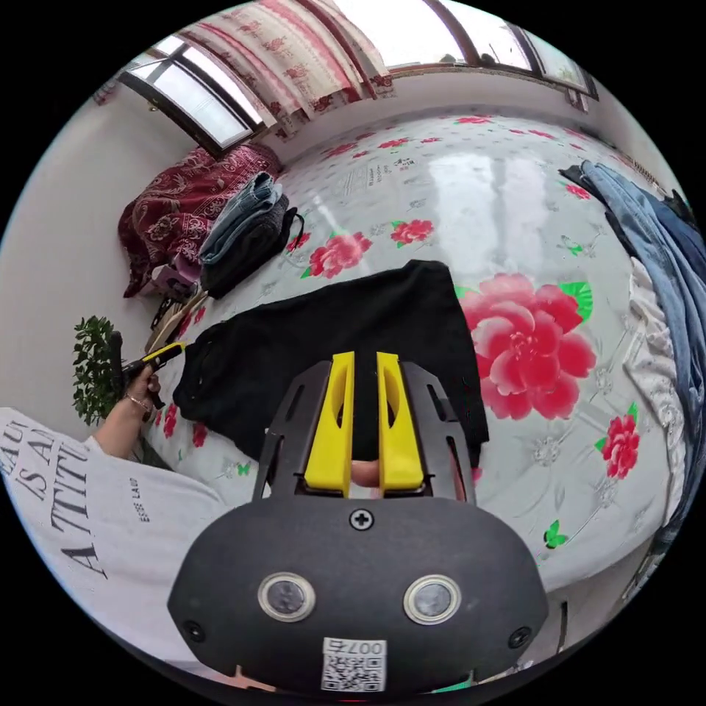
Q: How far away from the viewer does the point at [423, 227] sit, in m?
A: ~0.319 metres
Q: Give an estimate of the distance between the point at [310, 179] and the point at [362, 492]. Measure in m.
A: ~1.130 metres
Q: Camera-to-point at [480, 290] range, in m?
A: ~0.235 metres
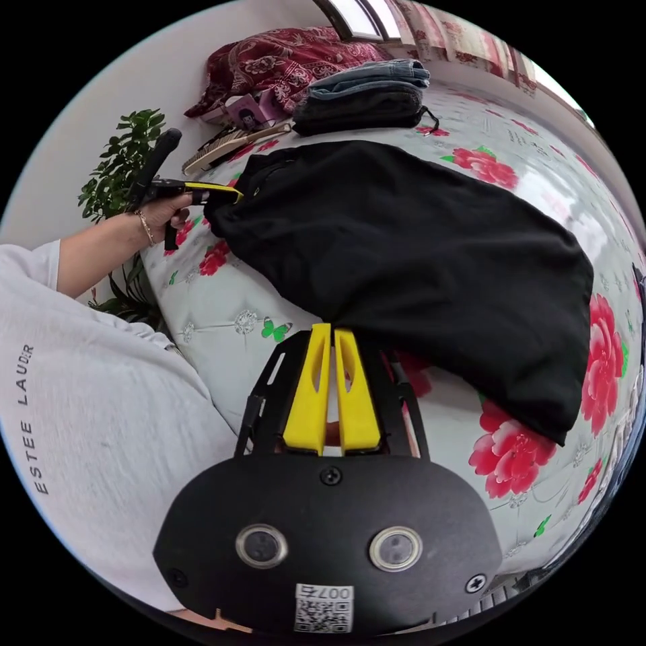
Q: How far away from the viewer does the point at [247, 323] sit, in m?
A: ~0.213 metres
Q: Give an estimate of the distance between the point at [252, 344] and the point at [333, 416]. Measure in m.
A: ~0.116 metres
Q: Camera-to-point at [179, 336] range, in m?
A: ~0.250 metres
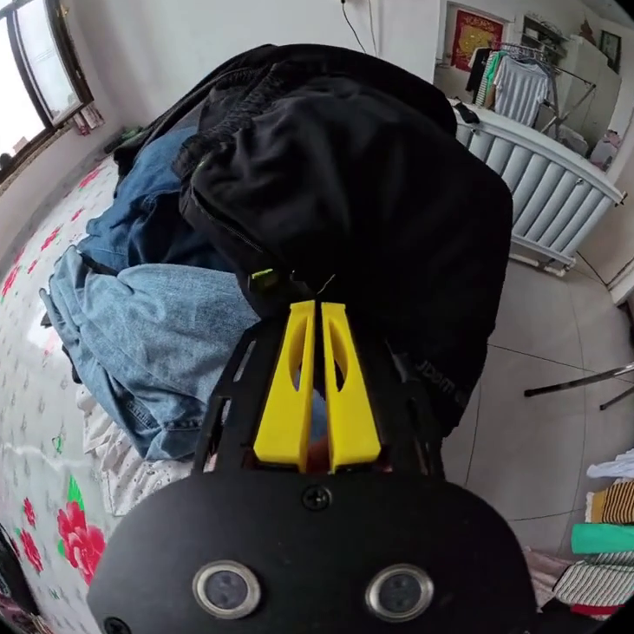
Q: How far away from the viewer does the point at [353, 508] sit, in m?
A: ~0.043 metres
Q: Give an estimate of the distance between the point at [245, 203] and the point at [229, 174]. Measure in m.
A: ~0.026 metres
Q: Camera-to-point at [261, 202] range, in m?
A: ~0.118 metres
